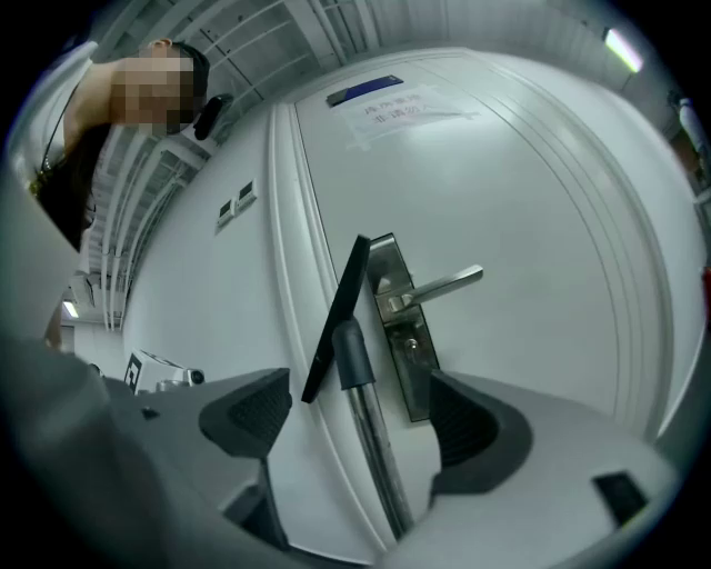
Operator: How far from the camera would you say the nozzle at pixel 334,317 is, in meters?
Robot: 0.213 meters
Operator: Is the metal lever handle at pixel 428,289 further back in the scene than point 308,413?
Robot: Nope
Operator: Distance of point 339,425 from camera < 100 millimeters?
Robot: Nope
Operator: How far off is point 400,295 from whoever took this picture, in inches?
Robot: 10.2 inches
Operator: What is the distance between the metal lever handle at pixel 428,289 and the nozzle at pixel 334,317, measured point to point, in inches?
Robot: 4.9 inches
